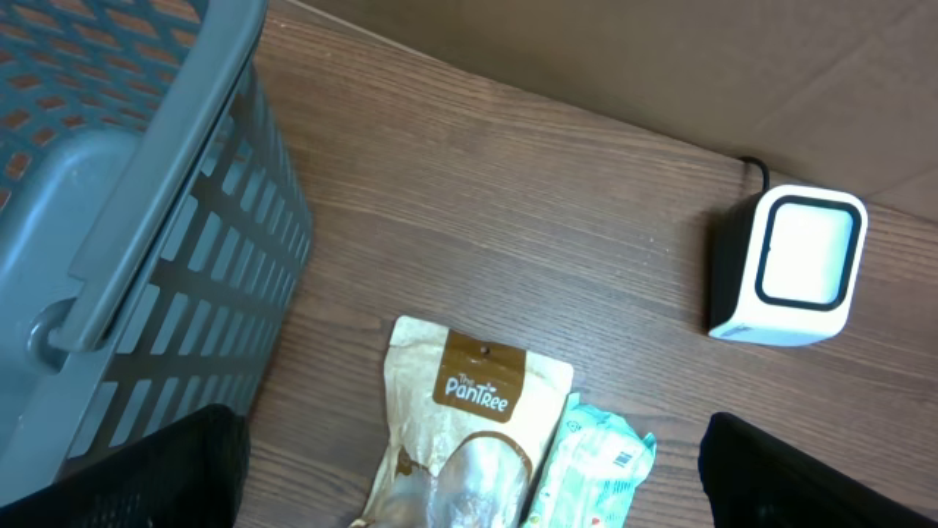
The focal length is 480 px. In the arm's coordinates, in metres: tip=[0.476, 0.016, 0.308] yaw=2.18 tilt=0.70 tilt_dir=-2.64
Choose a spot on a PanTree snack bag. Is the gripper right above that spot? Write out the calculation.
PanTree snack bag: pixel (472, 426)
Where the gripper would land: (436, 396)
Error right in the image ≈ 0.028 m
Error up in the image ≈ -0.022 m
Image right, in the arm's axes = (cos(yaw), sin(yaw)) = (cos(2.18), sin(2.18)) = (-0.572, 0.820)
Image up, in the arm's axes = (-sin(yaw), cos(yaw)) = (-0.820, -0.572)
Move = error right · image right + error up · image up = 0.028 · (-0.572, 0.820) + (-0.022) · (-0.820, -0.572) = (0.002, 0.036) m
Target = tip + move = (0.476, 0.016) + (0.002, 0.036) = (0.478, 0.052) m
Distance to move = √(0.002² + 0.036²) = 0.036 m
Lined up (within 0.02 m)? 0.036 ≥ 0.02, so no
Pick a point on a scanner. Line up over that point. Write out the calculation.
Scanner: pixel (787, 270)
Where the gripper would land: (436, 396)
Error right in the image ≈ 0.263 m
Error up in the image ≈ 0.094 m
Image right, in the arm's axes = (cos(yaw), sin(yaw)) = (cos(2.18), sin(2.18)) = (-0.572, 0.820)
Image up, in the arm's axes = (-sin(yaw), cos(yaw)) = (-0.820, -0.572)
Move = error right · image right + error up · image up = 0.263 · (-0.572, 0.820) + 0.094 · (-0.820, -0.572) = (-0.228, 0.162) m
Target = tip + move = (0.476, 0.016) + (-0.228, 0.162) = (0.248, 0.178) m
Distance to move = √((-0.228)² + 0.162²) = 0.280 m
Already lined up (within 0.02 m)? 0.280 ≥ 0.02, so no
